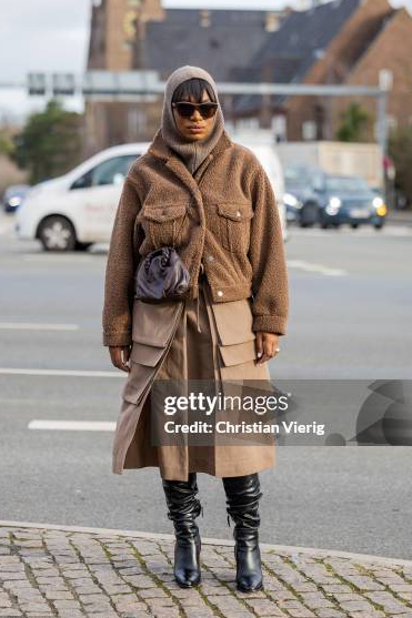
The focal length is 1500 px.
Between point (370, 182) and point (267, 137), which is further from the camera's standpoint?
point (370, 182)

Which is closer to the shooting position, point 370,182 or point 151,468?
point 151,468

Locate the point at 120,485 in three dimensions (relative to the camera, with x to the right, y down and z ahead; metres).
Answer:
(-0.42, 0.86, 7.33)

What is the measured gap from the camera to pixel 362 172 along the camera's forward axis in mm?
58948

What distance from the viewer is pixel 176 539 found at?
533 centimetres

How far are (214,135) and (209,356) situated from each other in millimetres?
755

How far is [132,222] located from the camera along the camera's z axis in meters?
5.20

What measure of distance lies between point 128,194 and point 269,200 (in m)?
0.49

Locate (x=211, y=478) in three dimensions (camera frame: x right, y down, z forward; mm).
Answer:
(28, 856, 7549)

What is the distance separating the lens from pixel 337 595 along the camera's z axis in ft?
16.6

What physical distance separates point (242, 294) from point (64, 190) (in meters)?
20.4

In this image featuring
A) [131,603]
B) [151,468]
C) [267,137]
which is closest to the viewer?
[131,603]

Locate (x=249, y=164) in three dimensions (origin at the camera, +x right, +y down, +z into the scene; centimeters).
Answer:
(15, -50, 516)

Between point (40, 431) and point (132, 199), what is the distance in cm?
375

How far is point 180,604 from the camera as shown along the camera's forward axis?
194 inches

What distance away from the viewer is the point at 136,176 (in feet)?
17.0

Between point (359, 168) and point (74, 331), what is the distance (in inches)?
1804

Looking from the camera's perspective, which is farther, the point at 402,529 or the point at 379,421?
the point at 379,421

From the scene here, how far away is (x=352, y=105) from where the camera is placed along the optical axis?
246 feet

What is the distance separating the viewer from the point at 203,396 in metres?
5.08

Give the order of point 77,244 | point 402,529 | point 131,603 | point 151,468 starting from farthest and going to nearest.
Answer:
point 77,244
point 151,468
point 402,529
point 131,603

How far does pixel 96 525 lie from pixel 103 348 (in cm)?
632

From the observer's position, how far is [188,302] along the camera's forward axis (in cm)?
509
